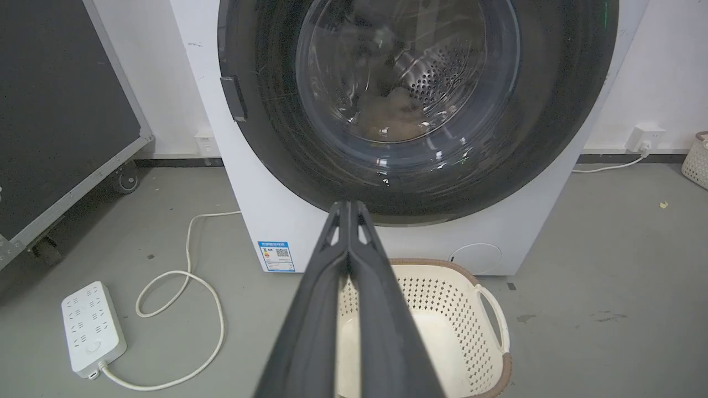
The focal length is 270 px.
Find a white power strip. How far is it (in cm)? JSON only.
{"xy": [97, 344], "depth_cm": 54.3}
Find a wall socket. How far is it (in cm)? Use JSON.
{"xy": [647, 133], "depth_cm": 93.3}
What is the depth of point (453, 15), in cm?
35.3
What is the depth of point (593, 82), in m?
0.32
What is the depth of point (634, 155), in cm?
100.3
